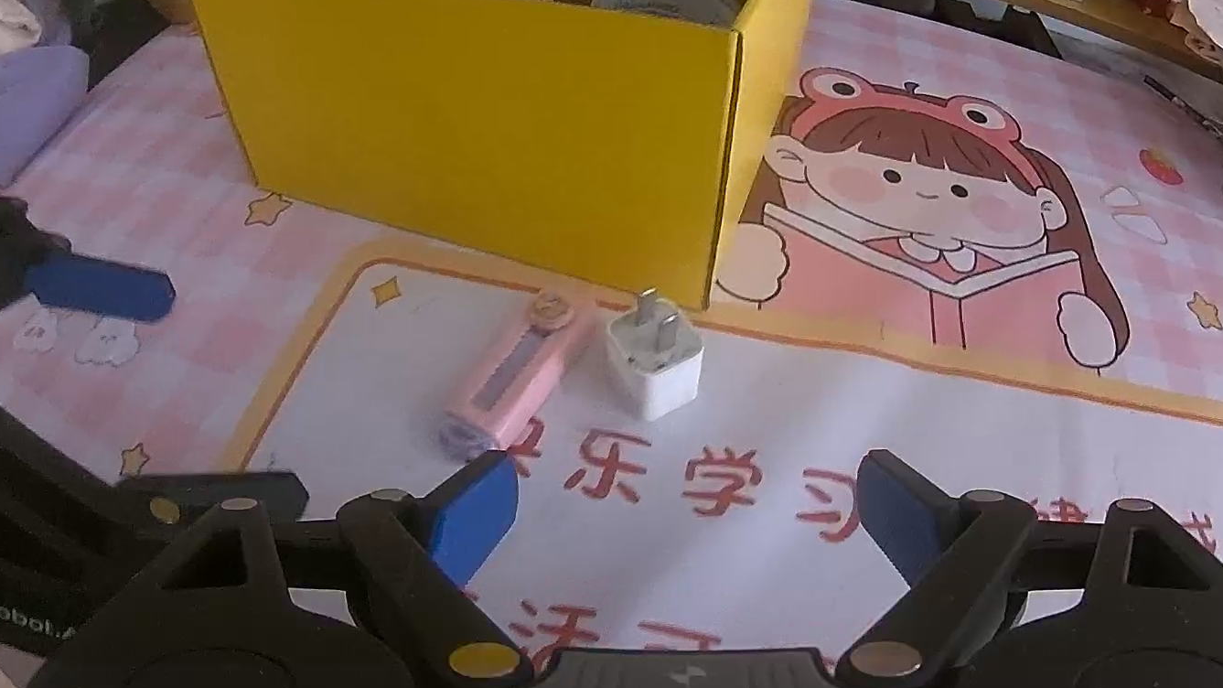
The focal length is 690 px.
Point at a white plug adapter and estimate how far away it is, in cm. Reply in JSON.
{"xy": [654, 367], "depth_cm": 21.4}
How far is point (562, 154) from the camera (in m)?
0.22
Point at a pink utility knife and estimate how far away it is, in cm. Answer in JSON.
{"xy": [515, 377], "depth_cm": 22.1}
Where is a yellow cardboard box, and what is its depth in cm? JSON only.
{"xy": [488, 119], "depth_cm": 22.1}
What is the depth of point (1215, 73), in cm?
42.9
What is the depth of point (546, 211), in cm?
24.6
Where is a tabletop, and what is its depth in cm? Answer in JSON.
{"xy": [981, 422], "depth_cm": 23.7}
